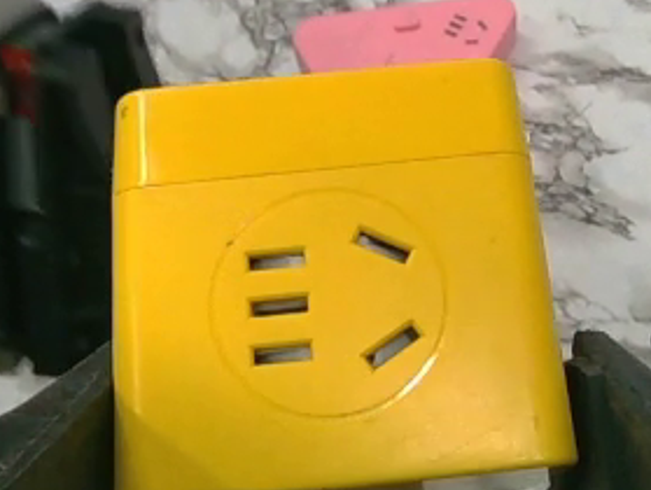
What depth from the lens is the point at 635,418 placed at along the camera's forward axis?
10.0 cm

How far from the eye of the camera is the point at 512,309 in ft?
0.383

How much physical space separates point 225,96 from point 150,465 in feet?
0.166

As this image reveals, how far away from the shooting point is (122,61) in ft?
0.934

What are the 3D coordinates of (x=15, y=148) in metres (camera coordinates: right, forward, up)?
(-0.084, 0.257, 0.026)

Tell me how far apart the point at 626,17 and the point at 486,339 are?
1.600 ft

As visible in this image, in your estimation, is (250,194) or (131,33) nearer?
(250,194)

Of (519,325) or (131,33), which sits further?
(131,33)

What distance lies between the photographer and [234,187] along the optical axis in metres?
0.125

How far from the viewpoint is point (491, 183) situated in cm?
12.2

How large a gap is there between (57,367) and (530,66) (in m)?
0.368

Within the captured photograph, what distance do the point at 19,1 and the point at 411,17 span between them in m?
0.327

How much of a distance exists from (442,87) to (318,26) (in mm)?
442

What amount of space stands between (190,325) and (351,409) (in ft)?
0.077

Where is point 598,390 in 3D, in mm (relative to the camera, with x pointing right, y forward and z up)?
(35, 116, -19)

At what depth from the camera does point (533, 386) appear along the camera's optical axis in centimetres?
11.3

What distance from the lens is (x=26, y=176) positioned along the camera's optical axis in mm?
257

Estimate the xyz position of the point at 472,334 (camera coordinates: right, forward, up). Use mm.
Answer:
(19, 116, -11)

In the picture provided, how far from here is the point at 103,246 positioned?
27.5 centimetres

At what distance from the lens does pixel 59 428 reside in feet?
0.344
